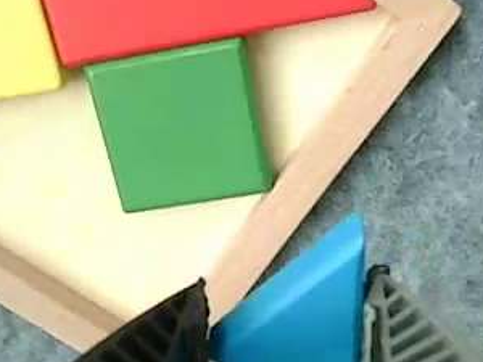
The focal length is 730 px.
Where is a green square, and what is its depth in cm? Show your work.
Position in the image: (177, 118)
Edge pixels: (104, 144), (255, 111)
Span in pixels = sqrt((255 - 104)^2 + (144 - 111)^2) = 155 px
Actual span ≈ 3.5 cm
Depth = focal length * actual span / span in pixels = 730 * 3.5 / 155 = 16.5 cm
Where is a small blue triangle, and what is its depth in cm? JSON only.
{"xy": [288, 341], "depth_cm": 12.1}
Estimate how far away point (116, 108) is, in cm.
16.1
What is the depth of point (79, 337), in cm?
18.5
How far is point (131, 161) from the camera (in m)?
0.17
